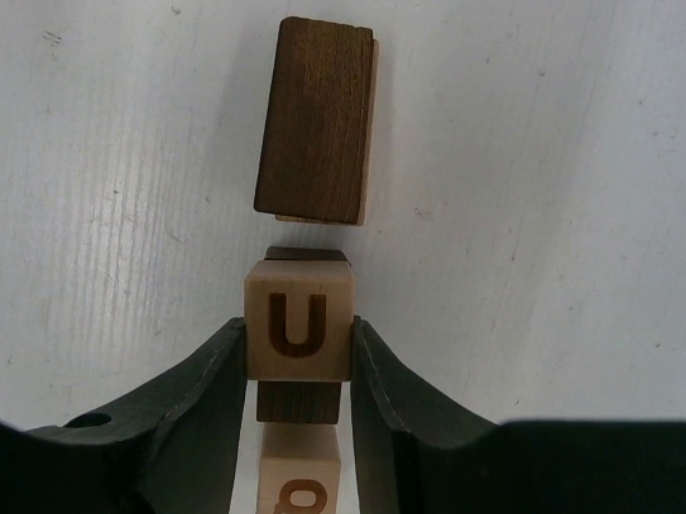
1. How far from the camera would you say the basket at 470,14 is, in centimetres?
I can't tell, because I don't see any basket.
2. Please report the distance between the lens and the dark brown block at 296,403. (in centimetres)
17.4 centimetres
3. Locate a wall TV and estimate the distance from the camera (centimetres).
I can't answer that: there isn't a wall TV in the photo.
